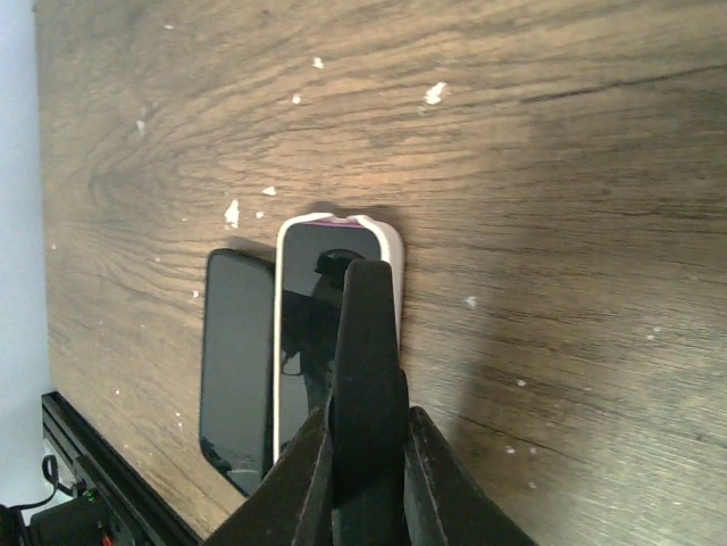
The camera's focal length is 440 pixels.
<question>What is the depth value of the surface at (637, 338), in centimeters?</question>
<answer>13.7</answer>
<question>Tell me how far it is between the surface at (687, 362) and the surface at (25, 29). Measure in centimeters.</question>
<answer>85.7</answer>
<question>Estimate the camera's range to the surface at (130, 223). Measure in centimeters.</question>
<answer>40.7</answer>
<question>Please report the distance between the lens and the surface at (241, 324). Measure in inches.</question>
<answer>10.5</answer>
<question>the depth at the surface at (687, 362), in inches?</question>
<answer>5.0</answer>
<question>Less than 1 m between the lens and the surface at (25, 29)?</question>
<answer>yes</answer>
